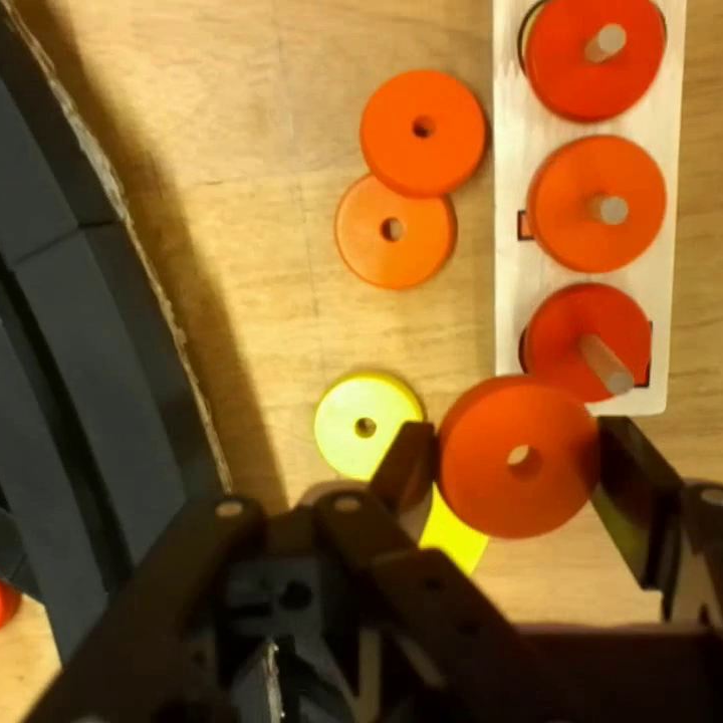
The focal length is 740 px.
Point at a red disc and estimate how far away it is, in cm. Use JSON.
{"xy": [562, 337], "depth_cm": 22.0}
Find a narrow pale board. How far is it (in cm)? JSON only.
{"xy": [512, 280], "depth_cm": 22.7}
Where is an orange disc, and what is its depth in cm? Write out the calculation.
Position in the image: (490, 477)
Endpoints: (518, 376), (518, 537)
Size in the image = 537 − 376 = 161 px
Real size ≈ 3.5 cm
Depth = focal length × real size / size in the image = 740 × 3.5 / 161 = 16.1 cm
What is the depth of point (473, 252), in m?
0.239
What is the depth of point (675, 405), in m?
0.246
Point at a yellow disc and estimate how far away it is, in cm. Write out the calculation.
Position in the image: (362, 403)
Endpoints: (326, 460), (398, 379)
Size in the image = √((398 − 326)² + (460 − 379)²) = 108 px
Real size ≈ 3.7 cm
Depth = focal length × real size / size in the image = 740 × 3.7 / 108 = 25.4 cm
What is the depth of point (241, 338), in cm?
25.2
